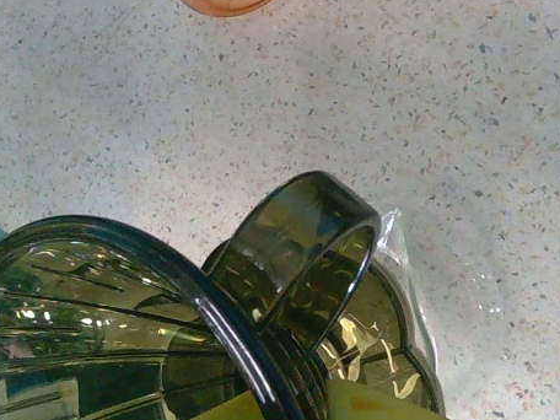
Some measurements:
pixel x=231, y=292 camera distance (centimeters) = 7.7
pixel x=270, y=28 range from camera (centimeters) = 29.5
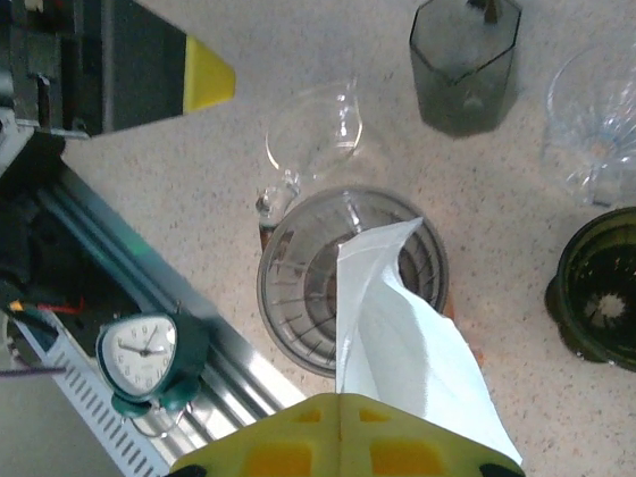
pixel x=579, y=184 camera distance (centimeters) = 36.8
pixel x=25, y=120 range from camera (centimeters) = 20.3
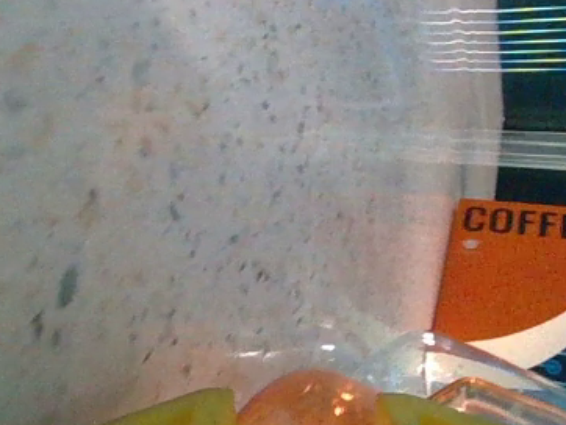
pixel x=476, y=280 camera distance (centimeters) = 39.3
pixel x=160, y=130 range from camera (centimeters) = 9.9
